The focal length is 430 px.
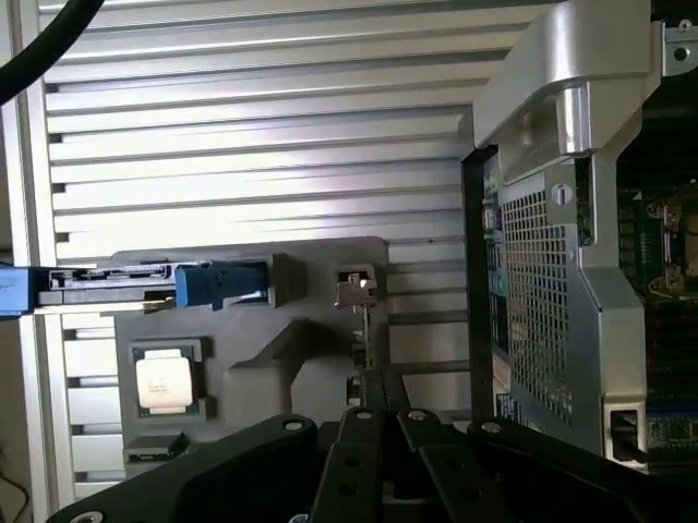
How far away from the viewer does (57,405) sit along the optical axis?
1.160 ft

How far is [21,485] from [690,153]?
170.9 cm

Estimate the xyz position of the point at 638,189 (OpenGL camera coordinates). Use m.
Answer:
(0.208, 0.056, -0.304)

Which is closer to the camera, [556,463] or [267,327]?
[556,463]

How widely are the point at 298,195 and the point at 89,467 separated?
285 mm

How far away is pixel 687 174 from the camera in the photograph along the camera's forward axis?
30.2 centimetres

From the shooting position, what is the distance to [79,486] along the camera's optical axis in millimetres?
354

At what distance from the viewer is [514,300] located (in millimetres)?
264

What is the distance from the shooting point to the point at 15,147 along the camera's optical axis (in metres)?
0.347

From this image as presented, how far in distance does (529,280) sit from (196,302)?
17.3 cm

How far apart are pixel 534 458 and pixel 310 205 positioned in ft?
0.894

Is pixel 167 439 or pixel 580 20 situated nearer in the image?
pixel 580 20

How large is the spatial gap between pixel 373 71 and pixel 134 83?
0.628ft

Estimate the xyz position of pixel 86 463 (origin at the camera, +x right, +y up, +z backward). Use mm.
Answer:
(-218, -164, -353)

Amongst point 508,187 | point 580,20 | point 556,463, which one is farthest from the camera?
point 508,187

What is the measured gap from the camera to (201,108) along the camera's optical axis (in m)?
0.340

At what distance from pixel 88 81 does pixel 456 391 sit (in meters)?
0.386

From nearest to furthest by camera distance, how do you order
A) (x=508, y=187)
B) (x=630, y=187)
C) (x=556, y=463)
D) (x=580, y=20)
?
(x=556, y=463), (x=580, y=20), (x=508, y=187), (x=630, y=187)

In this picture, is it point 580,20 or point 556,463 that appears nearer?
point 556,463

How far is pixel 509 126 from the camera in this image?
0.734 ft

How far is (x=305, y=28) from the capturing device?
33.0 cm

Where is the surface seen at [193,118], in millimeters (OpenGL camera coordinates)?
(-123, 118, -341)

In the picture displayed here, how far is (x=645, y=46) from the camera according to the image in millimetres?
158
